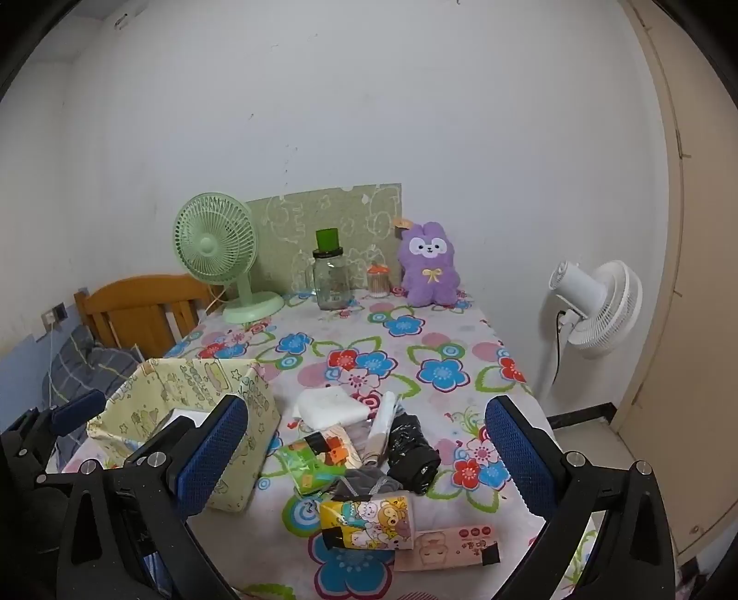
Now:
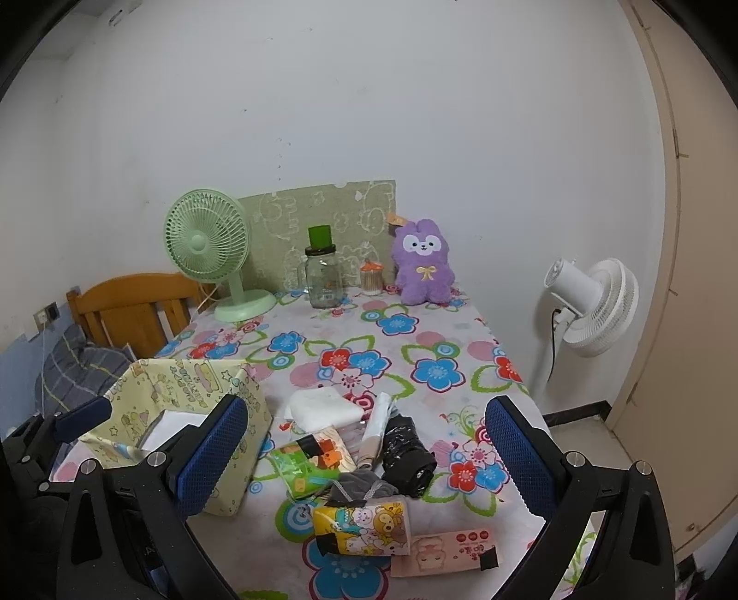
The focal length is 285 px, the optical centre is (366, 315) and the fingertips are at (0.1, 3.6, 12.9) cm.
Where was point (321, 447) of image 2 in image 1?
[328, 444]
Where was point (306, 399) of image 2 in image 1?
[313, 399]
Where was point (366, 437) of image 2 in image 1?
[371, 435]
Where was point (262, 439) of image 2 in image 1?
[271, 437]
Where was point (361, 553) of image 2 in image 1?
[366, 546]
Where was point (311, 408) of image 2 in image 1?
[318, 407]
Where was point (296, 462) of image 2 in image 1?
[304, 459]
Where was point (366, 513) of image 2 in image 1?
[371, 507]
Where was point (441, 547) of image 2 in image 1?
[444, 542]
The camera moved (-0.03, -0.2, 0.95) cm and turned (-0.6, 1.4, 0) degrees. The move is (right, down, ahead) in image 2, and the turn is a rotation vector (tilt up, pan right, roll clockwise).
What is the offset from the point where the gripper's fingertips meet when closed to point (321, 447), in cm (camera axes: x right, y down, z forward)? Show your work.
Same point in image 1: (328, 444)
Lens distortion: small
With the camera's turn undone = (328, 444) rotated by (0.6, -1.4, 0) degrees = (321, 441)
Parallax in y = 441 - 447 = -6 px, too small to triangulate
Depth ≈ 25.9 cm
Right of the camera ≈ -4.4 cm
Down from the camera ≈ 13.0 cm
From the fingertips = (right, down, depth) - fingertips = (-4.4, 13.0, 25.9) - (0.1, 3.6, 12.9) = (-4.5, 9.4, 13.0) cm
Between the fingers? no
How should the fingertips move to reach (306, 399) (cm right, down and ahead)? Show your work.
Same point in image 1: (313, 399)
Lens distortion: small
With the camera's turn undone = (313, 399) rotated by (0.6, -1.4, 0) degrees = (306, 396)
Parallax in y = 396 - 399 = -3 px, too small to triangulate
Depth ≈ 33.5 cm
Right of the camera ≈ -7.4 cm
Down from the camera ≈ 10.3 cm
From the fingertips = (right, down, depth) - fingertips = (-7.4, 10.3, 33.5) - (0.1, 3.6, 12.9) = (-7.5, 6.7, 20.6) cm
Between the fingers? no
